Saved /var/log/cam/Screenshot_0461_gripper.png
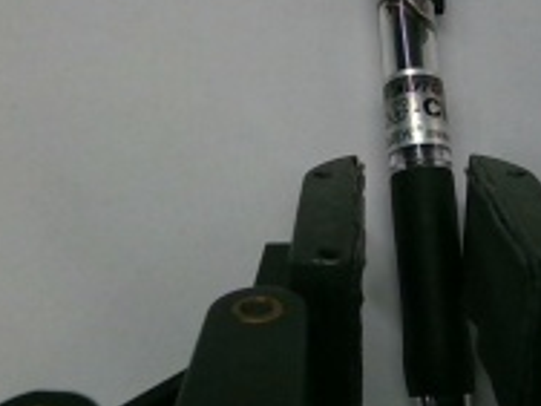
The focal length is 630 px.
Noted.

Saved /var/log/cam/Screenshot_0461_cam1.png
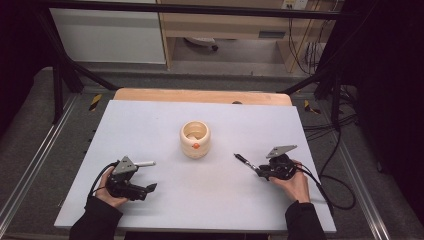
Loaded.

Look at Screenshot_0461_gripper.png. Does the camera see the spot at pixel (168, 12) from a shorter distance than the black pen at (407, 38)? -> No
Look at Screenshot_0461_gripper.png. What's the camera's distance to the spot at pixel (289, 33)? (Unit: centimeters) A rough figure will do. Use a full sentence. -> In camera coordinates, the spot at pixel (289, 33) has a depth of 13 cm.
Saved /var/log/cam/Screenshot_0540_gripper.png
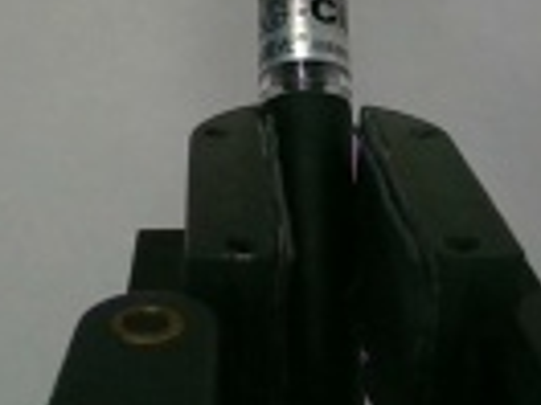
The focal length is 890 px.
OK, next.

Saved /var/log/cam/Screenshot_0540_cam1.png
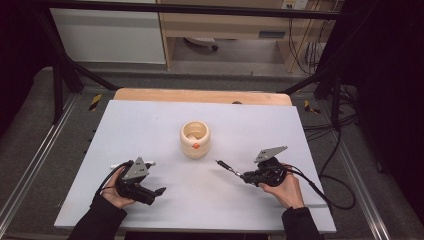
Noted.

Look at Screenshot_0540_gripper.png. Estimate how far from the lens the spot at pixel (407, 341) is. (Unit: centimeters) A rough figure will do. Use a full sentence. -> The spot at pixel (407, 341) lies at roughly 8 cm from the camera.
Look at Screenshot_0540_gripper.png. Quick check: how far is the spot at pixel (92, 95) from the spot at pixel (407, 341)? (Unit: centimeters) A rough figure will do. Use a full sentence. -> The 3D distance between the spot at pixel (92, 95) and the spot at pixel (407, 341) comes to 10 cm.
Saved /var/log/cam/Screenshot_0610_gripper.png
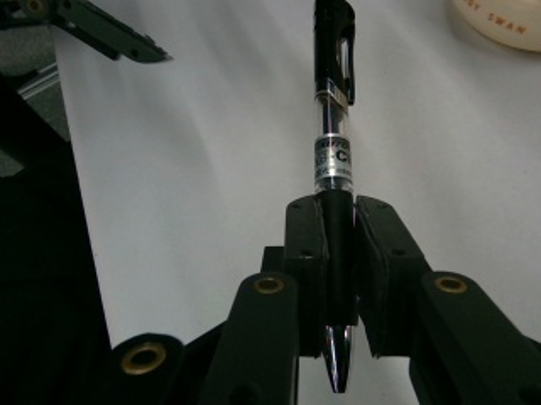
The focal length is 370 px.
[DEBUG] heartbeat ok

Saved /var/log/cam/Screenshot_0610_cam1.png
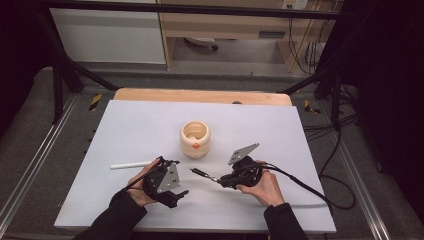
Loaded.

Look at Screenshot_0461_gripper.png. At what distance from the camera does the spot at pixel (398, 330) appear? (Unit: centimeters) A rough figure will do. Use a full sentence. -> As far as I can tell, the spot at pixel (398, 330) is 10 cm from the camera.
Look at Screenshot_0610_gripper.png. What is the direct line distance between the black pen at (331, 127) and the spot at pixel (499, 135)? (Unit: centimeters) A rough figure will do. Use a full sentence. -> Going straight from the black pen at (331, 127) to the spot at pixel (499, 135) covers 10 cm.
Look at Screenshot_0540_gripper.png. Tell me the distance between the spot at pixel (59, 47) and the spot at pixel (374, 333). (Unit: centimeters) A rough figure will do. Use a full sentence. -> The spot at pixel (59, 47) and the spot at pixel (374, 333) sit about 11 cm from each other.
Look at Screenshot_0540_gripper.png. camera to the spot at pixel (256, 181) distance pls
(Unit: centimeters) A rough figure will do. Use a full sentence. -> Seen from the camera, the spot at pixel (256, 181) lies at a depth of 9 cm.
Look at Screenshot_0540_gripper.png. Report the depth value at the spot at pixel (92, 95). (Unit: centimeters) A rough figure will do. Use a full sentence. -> The camera's distance to the spot at pixel (92, 95) comes out to 17 cm.
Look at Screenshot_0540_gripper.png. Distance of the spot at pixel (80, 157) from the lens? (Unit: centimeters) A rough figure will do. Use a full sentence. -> As far as I can tell, the spot at pixel (80, 157) is 17 cm from the camera.
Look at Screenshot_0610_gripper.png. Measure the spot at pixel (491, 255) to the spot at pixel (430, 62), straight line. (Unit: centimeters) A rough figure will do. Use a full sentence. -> Going straight from the spot at pixel (491, 255) to the spot at pixel (430, 62) covers 10 cm.
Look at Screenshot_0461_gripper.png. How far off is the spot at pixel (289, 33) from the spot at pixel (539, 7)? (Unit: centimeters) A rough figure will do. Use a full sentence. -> Between the spot at pixel (539, 7) and the spot at pixel (289, 33), the distance is 5 cm.
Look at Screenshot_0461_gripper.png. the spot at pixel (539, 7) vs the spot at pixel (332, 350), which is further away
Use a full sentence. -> Between the spot at pixel (539, 7) and the spot at pixel (332, 350), the more distant from the lens is the spot at pixel (539, 7).
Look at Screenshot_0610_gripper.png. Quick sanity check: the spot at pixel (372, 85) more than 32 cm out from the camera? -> No
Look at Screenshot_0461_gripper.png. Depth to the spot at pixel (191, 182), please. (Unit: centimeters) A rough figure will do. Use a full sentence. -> Looking through the camera, the spot at pixel (191, 182) is about 13 cm away.
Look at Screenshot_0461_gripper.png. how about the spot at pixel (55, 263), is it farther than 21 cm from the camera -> No
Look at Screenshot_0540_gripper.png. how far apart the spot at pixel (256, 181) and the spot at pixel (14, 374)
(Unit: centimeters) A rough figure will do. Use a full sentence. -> As the crow flies, the spot at pixel (256, 181) to the spot at pixel (14, 374) is 8 cm.
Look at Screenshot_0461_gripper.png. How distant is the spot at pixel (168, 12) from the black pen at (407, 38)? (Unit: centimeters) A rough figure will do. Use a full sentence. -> Between the black pen at (407, 38) and the spot at pixel (168, 12), the distance is 6 cm.
